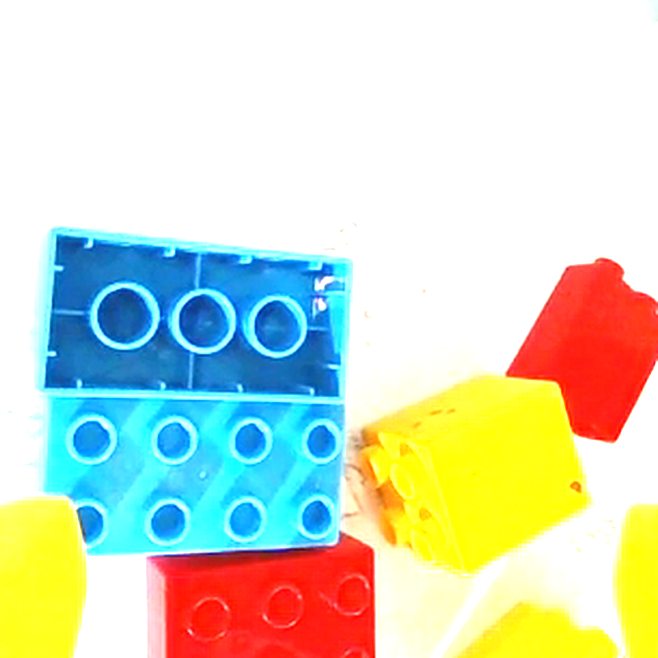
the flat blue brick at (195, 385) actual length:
0.064 metres.
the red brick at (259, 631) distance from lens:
0.175 metres.
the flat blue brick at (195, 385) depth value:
0.174 metres.
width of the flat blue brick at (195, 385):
0.031 metres.
